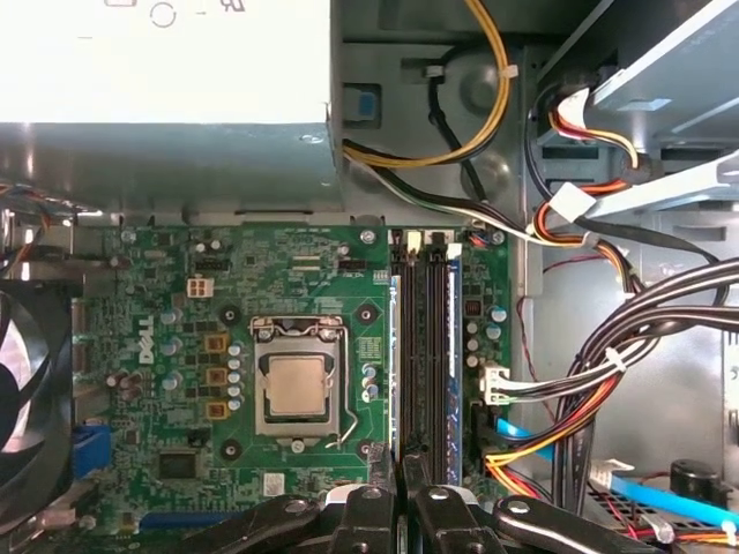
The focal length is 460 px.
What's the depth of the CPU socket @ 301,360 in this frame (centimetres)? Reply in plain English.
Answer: From where the picture was taken, the CPU socket @ 301,360 is about 25.0cm away.
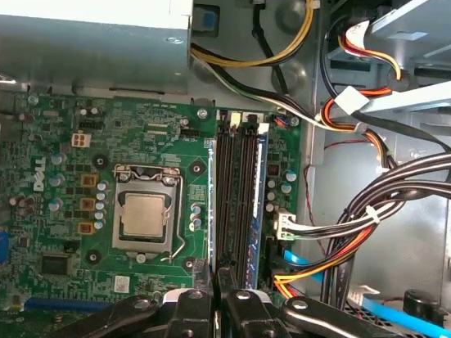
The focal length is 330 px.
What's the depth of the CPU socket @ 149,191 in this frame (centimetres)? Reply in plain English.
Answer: From where the picture was taken, the CPU socket @ 149,191 is about 25.0cm away.
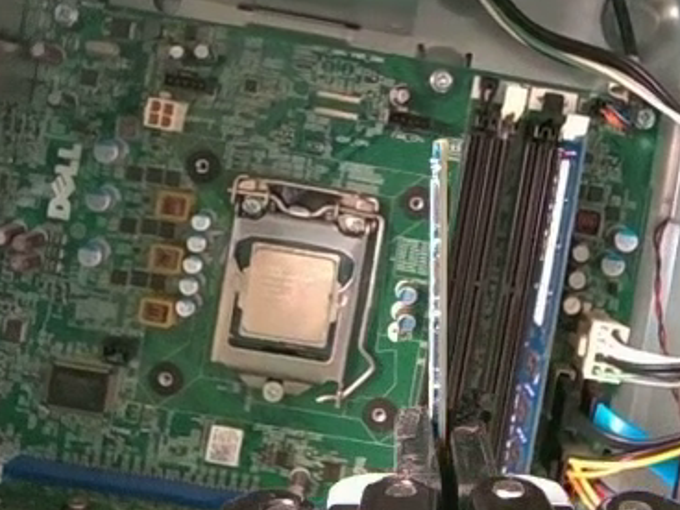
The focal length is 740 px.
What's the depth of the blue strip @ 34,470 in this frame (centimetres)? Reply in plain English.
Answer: From where the picture was taken, the blue strip @ 34,470 is about 24.6cm away.
